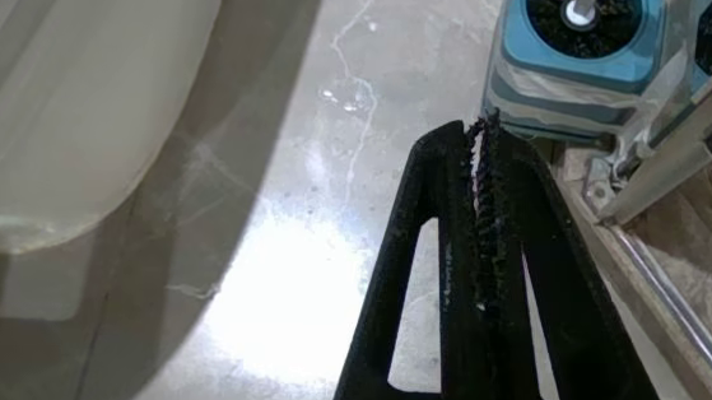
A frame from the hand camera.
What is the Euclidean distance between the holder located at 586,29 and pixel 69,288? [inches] It comes to 17.7 inches.
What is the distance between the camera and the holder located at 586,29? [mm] 540 millimetres.
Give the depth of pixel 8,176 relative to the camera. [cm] Roughly 55.5 centimetres.
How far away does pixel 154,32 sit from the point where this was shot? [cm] 62.9 centimetres from the camera.
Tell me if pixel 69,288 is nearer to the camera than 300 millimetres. no
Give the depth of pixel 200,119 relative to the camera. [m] Maybe 0.709 metres.
